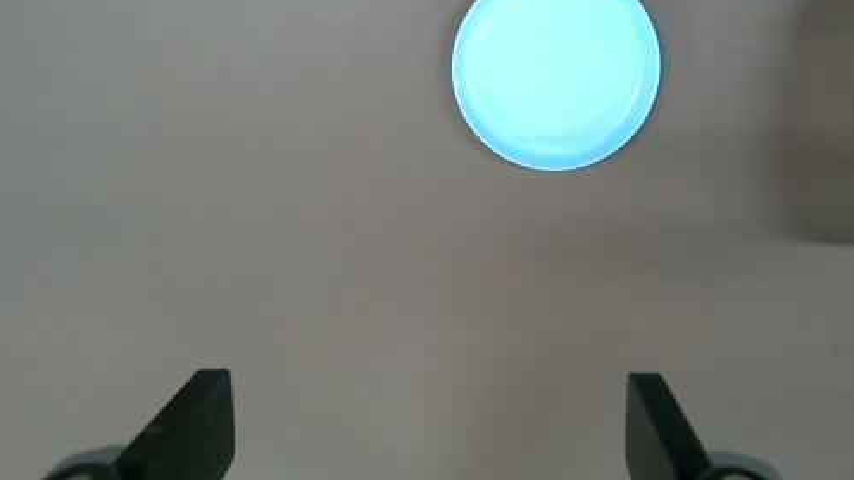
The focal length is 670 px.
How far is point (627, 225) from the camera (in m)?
0.639
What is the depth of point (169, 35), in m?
0.627
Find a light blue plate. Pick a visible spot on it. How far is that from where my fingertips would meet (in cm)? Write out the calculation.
Where the fingertips would meet: at (429, 410), depth: about 16.4 cm
Light blue plate: at (556, 64), depth: about 61.1 cm
Ahead = object depth - fingertip depth = 61.1 - 16.4 = 44.7 cm
Right of the fingertips: about 8.8 cm
Down from the fingertips: about -14.7 cm
Straight-line distance = sqrt(ahead^2 + right^2 + down^2) = sqrt(44.7^2 + 8.8^2 + (-14.7)^2) = 47.9 cm
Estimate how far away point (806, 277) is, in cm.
63.9
